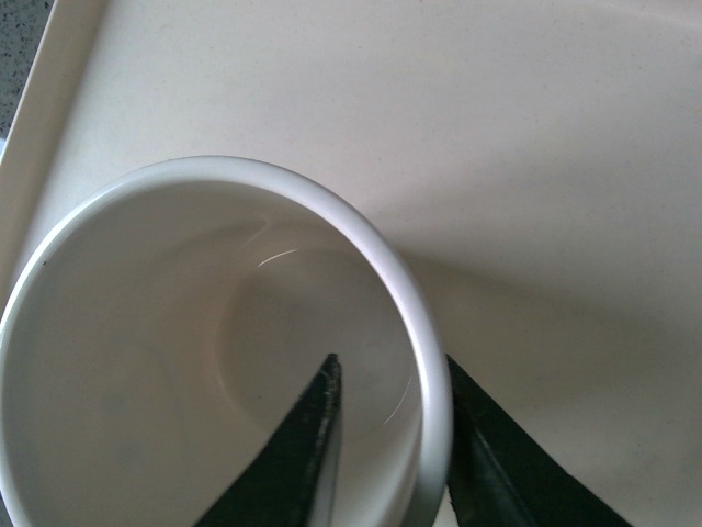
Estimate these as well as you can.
Please report the distance between the lens and the point at (388, 358). -> Around 16.1 centimetres.
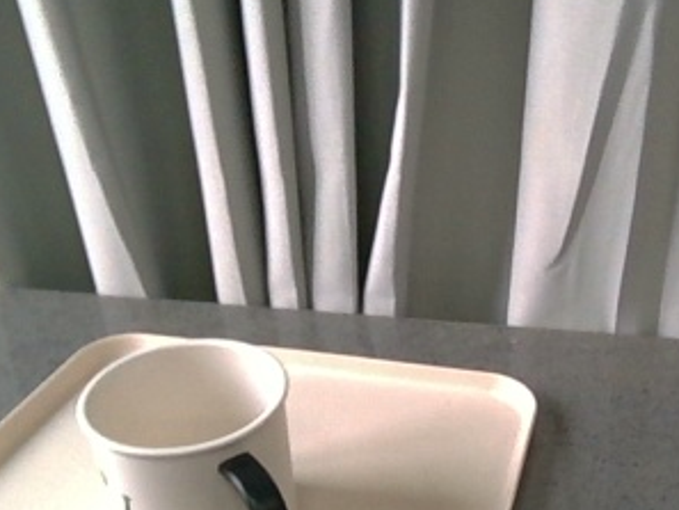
Please report the distance between the lens and the point at (579, 291). -> Around 61.2 centimetres.
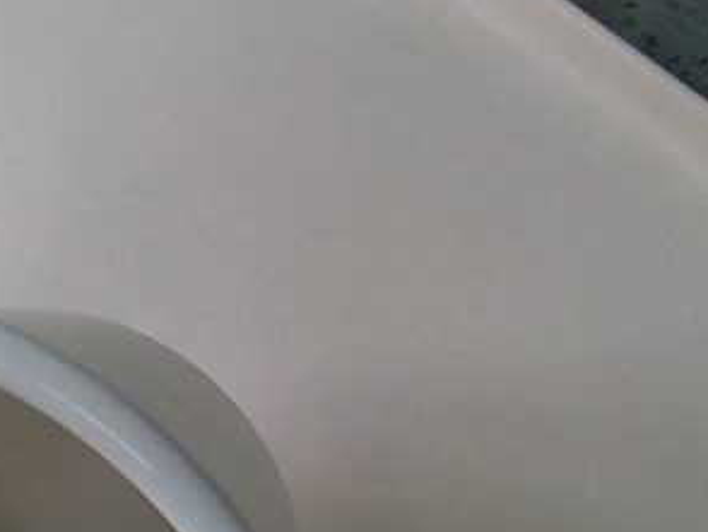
Please report the distance between the lens and the point at (44, 227). -> Around 20.8 centimetres.
